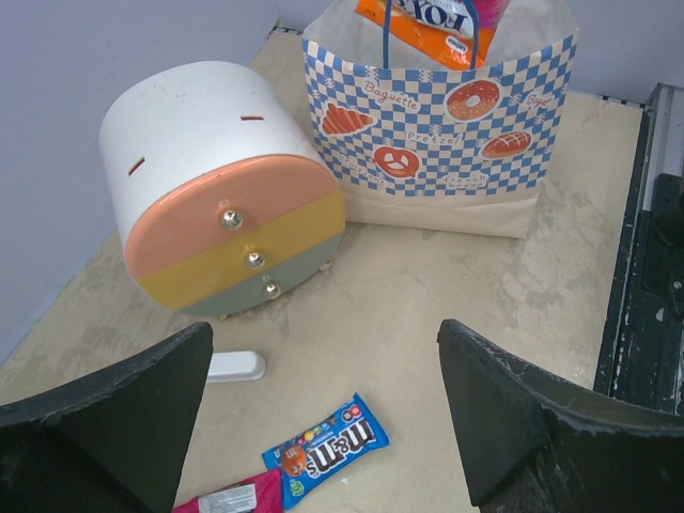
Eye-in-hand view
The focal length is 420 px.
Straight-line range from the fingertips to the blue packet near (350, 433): 35 centimeters.
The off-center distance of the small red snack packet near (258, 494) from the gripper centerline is 9 centimeters left.
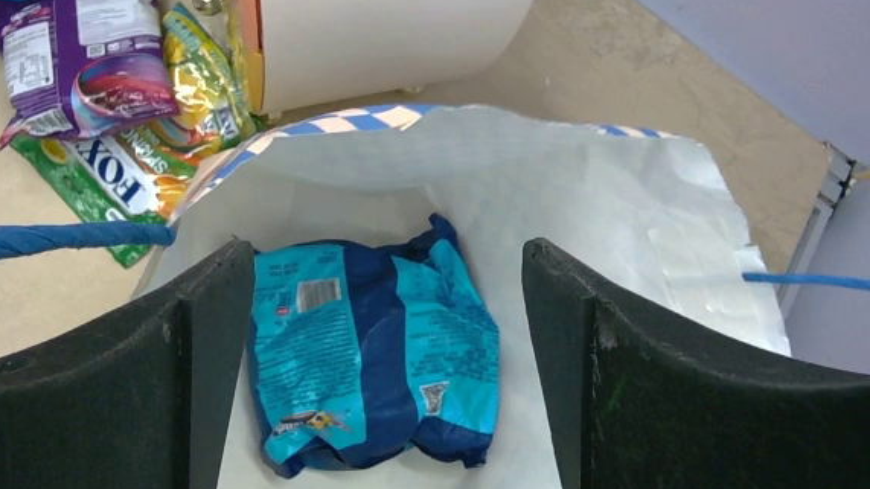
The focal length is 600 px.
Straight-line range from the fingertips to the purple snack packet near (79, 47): 38 centimeters.
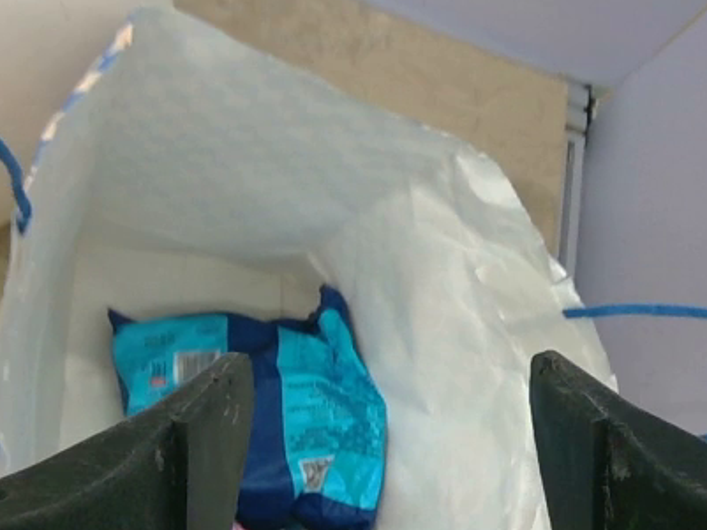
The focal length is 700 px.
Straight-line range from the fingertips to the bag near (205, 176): 27 centimeters.
